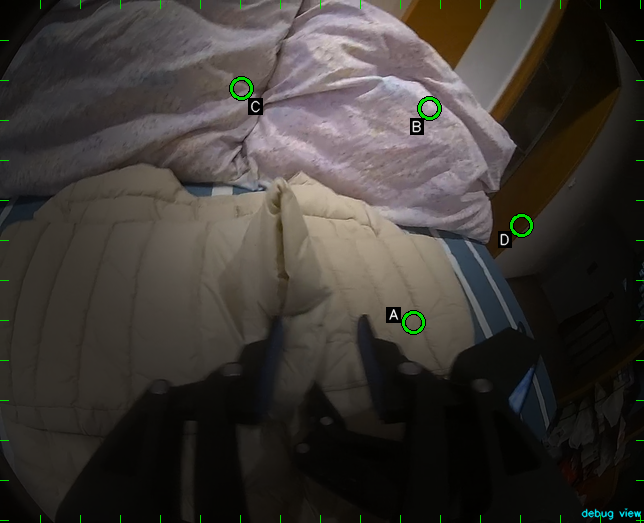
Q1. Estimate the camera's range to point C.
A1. around 253 mm

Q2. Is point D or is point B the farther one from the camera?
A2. point D

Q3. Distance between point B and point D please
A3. around 1345 mm

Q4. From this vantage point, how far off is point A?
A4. around 245 mm

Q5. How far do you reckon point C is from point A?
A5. around 354 mm

